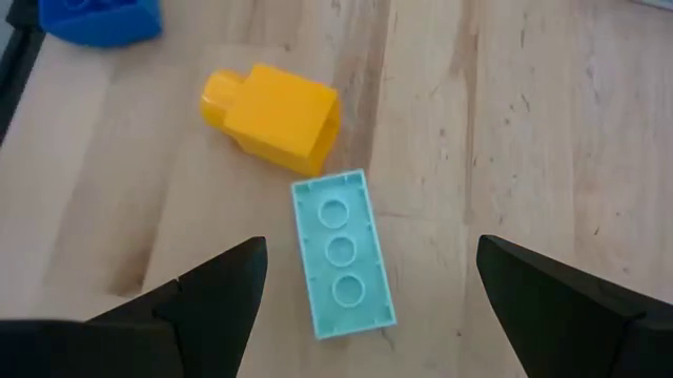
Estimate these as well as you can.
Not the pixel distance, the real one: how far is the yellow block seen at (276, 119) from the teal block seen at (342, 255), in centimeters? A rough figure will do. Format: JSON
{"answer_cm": 6}

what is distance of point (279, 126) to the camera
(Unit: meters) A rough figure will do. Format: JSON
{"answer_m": 0.13}

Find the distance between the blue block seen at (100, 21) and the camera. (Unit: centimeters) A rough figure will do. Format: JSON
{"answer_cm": 16}

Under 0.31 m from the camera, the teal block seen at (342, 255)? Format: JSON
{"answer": true}

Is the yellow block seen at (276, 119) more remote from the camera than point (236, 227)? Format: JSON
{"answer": false}

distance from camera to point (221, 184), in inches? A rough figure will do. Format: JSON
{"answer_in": 6}

